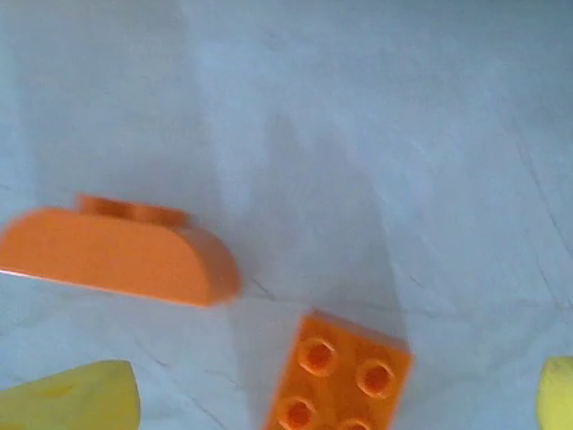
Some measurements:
Q: Suppose the rounded orange brick located at (116, 255) gets packed so it sits right over the orange flat brick located at (332, 415). In the photo, does the rounded orange brick located at (116, 255) move left or right?
A: Right
Q: If a divider is placed between the orange flat brick located at (332, 415) and the rounded orange brick located at (116, 255), on which side of it in the image does the orange flat brick located at (332, 415) end up, left or right?
A: Right
